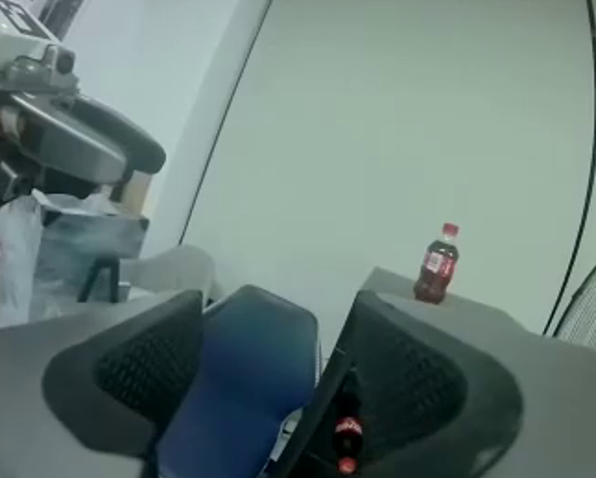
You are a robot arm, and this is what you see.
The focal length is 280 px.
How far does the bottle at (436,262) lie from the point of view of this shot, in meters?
About 0.492 m from the camera.

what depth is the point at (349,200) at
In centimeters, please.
The depth is 115.2 cm.

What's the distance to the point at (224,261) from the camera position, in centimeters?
It's about 138.4 cm away.

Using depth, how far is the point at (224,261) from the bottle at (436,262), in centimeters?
108.1 cm

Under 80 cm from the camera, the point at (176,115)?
no

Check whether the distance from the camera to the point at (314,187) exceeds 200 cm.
no

